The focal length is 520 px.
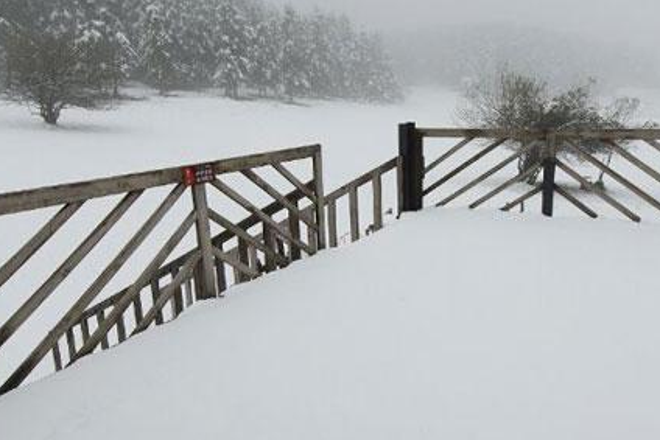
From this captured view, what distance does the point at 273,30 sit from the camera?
64589 millimetres

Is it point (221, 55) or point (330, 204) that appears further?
point (221, 55)

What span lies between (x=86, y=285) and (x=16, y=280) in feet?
5.21

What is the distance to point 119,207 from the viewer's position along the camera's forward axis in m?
4.39

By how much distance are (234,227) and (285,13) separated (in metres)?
71.1

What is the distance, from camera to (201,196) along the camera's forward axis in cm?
491

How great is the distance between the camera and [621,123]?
24.6 metres

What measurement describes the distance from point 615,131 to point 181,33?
54.2 metres

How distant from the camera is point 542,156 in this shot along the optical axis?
769 cm

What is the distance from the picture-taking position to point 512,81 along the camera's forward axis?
958 inches

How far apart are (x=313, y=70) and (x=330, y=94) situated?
19.9 ft

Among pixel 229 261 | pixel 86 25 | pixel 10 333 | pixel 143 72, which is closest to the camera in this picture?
pixel 10 333

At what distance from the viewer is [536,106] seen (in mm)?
23370

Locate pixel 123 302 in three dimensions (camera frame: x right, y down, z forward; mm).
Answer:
(-1751, 707, 4558)

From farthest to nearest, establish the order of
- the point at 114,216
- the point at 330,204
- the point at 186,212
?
the point at 186,212 → the point at 330,204 → the point at 114,216

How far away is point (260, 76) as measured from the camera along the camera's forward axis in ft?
190

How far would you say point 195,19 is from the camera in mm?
56968

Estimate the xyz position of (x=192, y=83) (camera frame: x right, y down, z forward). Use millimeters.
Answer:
(-14364, -14401, 56325)

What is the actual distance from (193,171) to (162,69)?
48.2m

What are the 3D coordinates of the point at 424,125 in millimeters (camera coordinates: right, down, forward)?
(8884, -8877, 48504)

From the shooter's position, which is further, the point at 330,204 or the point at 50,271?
the point at 50,271

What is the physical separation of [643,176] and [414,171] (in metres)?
21.6

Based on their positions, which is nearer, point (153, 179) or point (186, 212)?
point (153, 179)
